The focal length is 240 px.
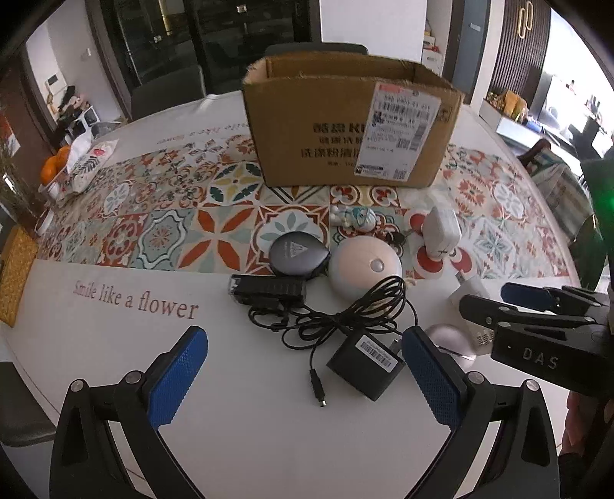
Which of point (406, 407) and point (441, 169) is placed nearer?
point (406, 407)

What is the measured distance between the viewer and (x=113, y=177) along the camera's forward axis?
393 mm

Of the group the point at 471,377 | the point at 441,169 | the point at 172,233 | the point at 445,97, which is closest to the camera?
the point at 471,377

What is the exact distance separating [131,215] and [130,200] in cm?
4.7

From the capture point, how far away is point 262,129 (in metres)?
0.23

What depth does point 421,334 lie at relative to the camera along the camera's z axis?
0.10 metres

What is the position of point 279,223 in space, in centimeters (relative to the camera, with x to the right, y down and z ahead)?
(-2.9, -4.4, 27.8)

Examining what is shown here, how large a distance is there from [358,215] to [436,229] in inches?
3.35

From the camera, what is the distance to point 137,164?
1.315 ft

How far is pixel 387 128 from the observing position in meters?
0.21

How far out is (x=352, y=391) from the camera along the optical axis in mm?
183

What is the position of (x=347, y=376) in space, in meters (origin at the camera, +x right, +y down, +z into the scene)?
(0.033, 0.089, 0.166)

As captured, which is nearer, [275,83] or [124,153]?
[275,83]

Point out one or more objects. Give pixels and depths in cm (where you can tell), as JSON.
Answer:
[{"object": "yellow mat", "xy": [15, 268]}, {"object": "printed bag", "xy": [88, 161]}, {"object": "dark grey round case", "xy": [297, 249], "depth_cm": 22.5}, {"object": "patterned tile-print cloth", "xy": [154, 230], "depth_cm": 29.2}, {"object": "black power adapter", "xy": [365, 365], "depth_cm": 16.7}, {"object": "open cardboard box", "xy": [345, 123], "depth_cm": 21.3}]

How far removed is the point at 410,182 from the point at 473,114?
0.51 meters

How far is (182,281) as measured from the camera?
9.75 inches

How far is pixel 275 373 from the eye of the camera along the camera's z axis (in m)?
0.20

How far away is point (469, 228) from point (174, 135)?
2.041 feet
